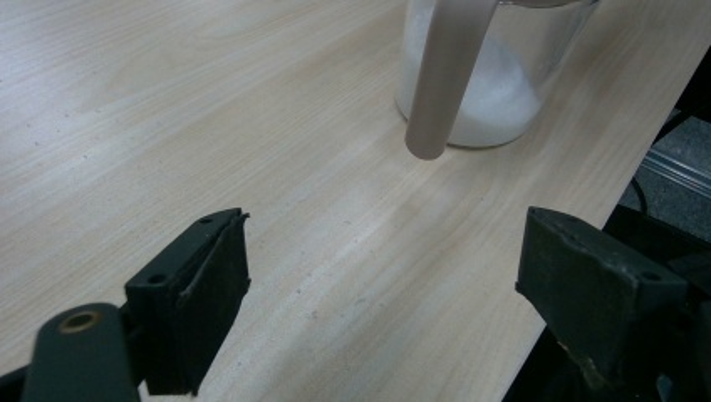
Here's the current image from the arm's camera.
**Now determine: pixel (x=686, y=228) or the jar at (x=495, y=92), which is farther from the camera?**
pixel (x=686, y=228)

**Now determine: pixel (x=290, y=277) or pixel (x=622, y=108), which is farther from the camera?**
pixel (x=622, y=108)

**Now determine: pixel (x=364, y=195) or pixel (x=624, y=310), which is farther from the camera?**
pixel (x=364, y=195)

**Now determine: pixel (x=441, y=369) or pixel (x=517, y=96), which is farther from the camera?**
pixel (x=517, y=96)

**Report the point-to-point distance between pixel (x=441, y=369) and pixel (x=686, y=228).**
about 1.027 m

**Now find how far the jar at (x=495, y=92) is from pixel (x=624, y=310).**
about 0.121 m

